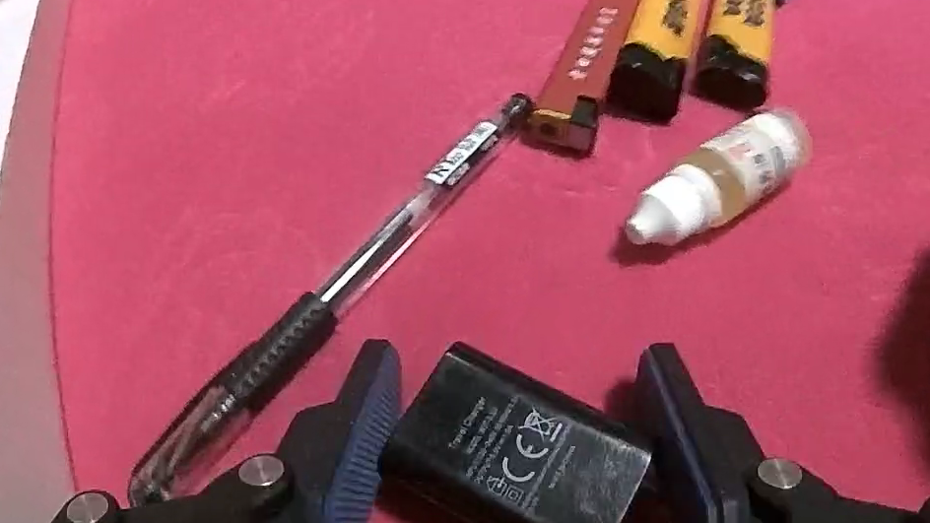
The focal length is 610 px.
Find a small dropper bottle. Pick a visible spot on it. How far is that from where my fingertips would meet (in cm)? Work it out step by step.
Where the fingertips would meet: at (514, 373), depth ≈ 13.1 cm
Small dropper bottle: at (722, 176), depth ≈ 14.4 cm
Ahead = object depth - fingertip depth = 14.4 - 13.1 = 1.3 cm
Right of the fingertips ≈ 5.2 cm
Down from the fingertips ≈ -4.5 cm
Straight-line distance = √(ahead² + right² + down²) = √(1.3² + 5.2² + (-4.5)²) = 7.0 cm
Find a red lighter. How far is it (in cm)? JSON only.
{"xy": [584, 63], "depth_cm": 17.7}
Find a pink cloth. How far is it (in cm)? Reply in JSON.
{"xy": [821, 63], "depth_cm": 20.2}
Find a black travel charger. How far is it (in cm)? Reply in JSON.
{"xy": [520, 457], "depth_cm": 9.5}
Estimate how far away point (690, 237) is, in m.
0.153
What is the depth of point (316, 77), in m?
0.186
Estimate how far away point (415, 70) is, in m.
0.189
